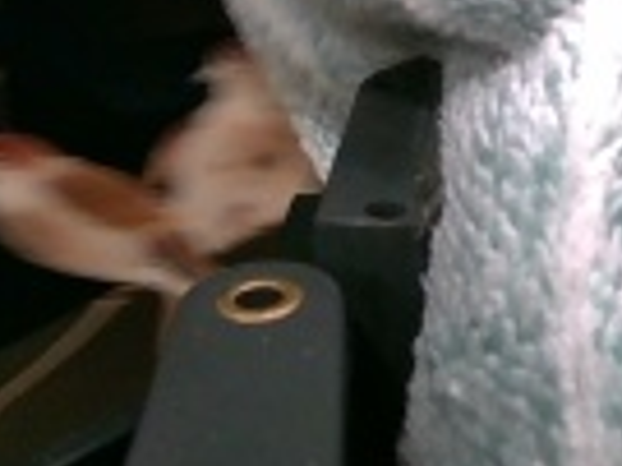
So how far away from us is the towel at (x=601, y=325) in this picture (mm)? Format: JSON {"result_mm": 67}
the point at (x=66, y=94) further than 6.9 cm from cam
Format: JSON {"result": true}
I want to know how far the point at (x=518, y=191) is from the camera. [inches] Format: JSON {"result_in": 2.8}
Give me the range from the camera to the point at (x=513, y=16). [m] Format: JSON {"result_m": 0.072}
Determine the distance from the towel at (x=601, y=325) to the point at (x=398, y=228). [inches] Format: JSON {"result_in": 0.7}
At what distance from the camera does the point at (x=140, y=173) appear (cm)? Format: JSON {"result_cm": 14.2}
